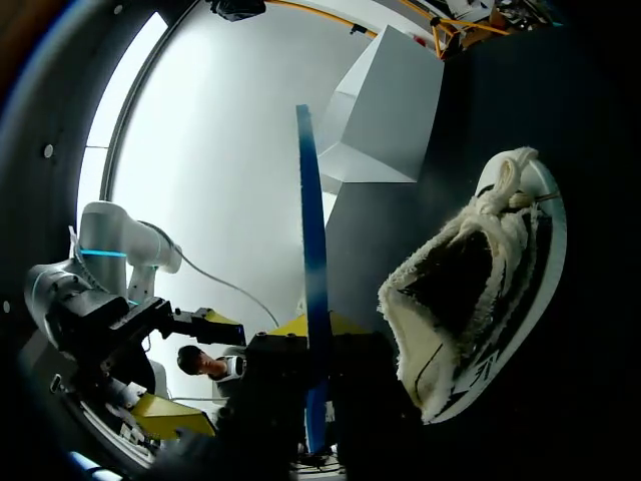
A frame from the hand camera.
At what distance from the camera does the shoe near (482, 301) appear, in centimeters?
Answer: Depth: 7.9 cm.
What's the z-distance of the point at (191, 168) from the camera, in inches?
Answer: Estimated at 51.1 in.
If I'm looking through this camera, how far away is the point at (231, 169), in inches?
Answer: The depth is 54.0 in.
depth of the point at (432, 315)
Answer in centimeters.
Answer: The point at (432, 315) sits about 8.6 cm away.
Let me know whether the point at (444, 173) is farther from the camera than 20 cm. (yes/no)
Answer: Yes
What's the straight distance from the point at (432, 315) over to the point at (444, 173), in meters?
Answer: About 0.238 m apart.
